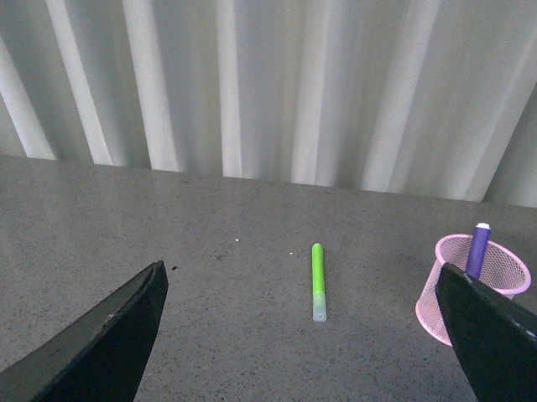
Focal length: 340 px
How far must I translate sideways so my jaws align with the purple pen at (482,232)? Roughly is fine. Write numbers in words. right by two hundred twenty-six millimetres
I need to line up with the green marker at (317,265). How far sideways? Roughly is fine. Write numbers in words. right by fifty-nine millimetres
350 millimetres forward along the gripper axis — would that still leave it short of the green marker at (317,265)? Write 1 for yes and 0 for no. 0
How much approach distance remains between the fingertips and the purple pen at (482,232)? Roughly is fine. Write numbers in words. two hundred twenty-three millimetres
